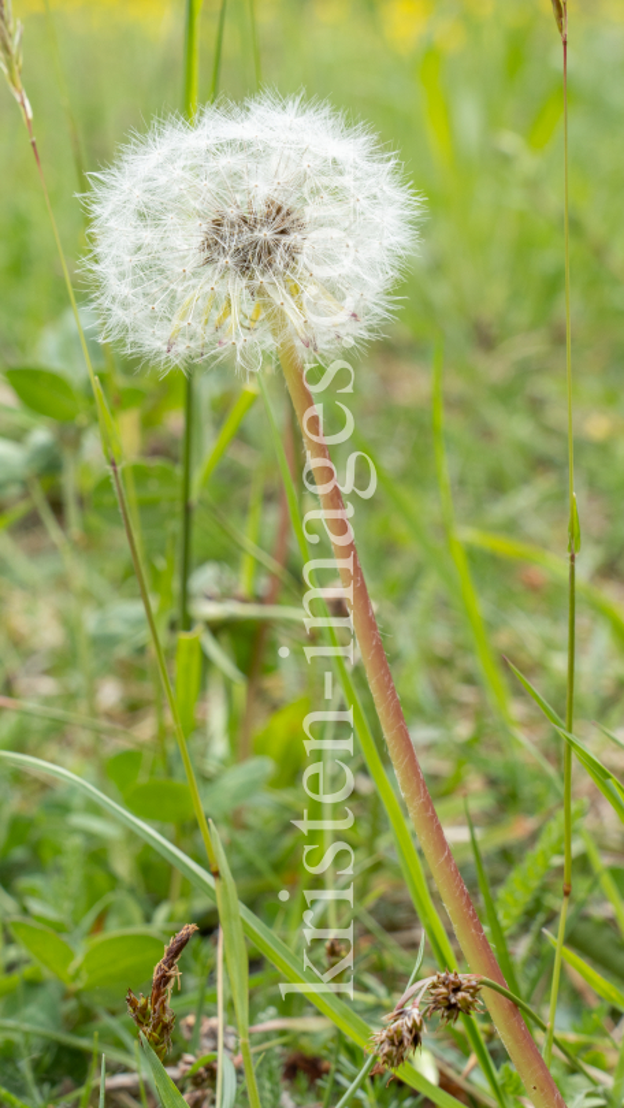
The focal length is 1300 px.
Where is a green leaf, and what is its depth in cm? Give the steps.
Location: (231, 937)
Opposite edges: (212, 822), (245, 1033)
Size in pixels = √((245 − 212)² + (1033 − 822)²) = 214 px
Real size ≈ 2.7 cm
Depth = focal length × real size / size in pixels = 1300 × 2.7 / 214 = 16.4 cm
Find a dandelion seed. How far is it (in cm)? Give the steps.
Location: (248, 234)
Opposite edges: (89, 264), (418, 204)
Size in pixels = √((418 − 89)² + (264 − 204)²) = 334 px
Real size ≈ 4.7 cm
Depth = focal length × real size / size in pixels = 1300 × 4.7 / 334 = 18.3 cm
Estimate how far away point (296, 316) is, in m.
0.169
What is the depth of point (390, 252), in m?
0.185
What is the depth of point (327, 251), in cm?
17.7
